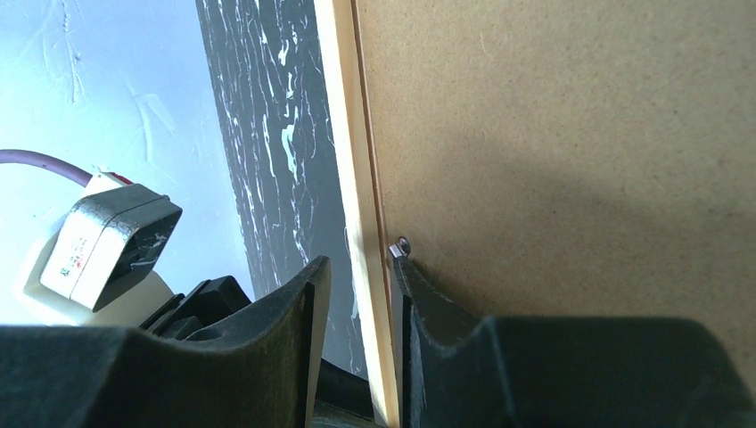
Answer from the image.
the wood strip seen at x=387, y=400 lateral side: right
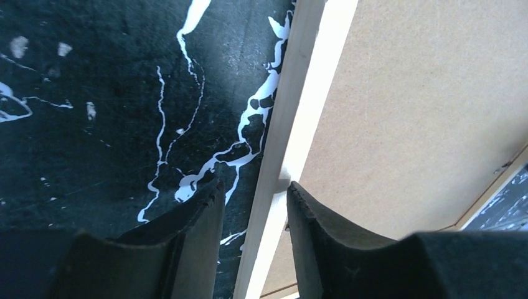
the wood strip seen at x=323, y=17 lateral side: right
